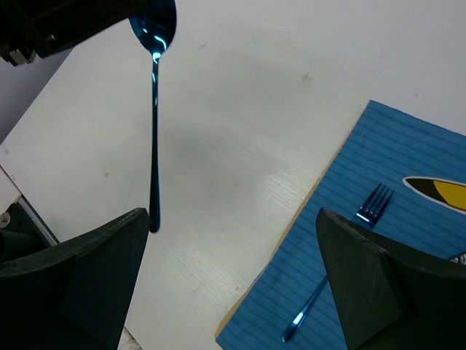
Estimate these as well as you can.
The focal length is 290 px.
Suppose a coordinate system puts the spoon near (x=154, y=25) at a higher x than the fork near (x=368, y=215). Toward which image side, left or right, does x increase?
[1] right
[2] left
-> 2
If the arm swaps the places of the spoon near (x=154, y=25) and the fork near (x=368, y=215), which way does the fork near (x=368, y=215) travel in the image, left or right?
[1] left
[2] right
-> 1
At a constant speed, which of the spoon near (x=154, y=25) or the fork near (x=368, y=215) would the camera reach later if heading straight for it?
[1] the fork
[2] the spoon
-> 1
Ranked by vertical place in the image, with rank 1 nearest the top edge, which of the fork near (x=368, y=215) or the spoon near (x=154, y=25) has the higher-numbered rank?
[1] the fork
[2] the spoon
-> 1
